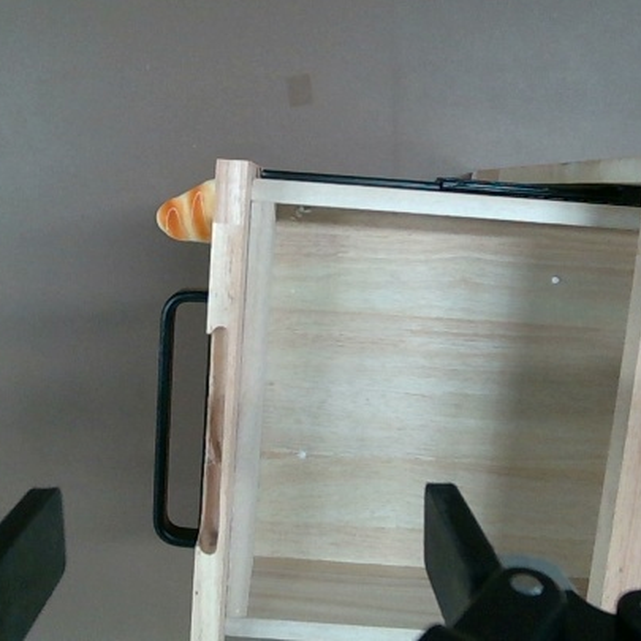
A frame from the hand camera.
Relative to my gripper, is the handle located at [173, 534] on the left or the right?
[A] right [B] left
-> B
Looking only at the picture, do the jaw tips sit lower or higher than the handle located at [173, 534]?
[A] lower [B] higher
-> B
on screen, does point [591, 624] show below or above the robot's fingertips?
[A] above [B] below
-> B
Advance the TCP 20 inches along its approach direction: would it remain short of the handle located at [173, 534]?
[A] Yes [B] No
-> B
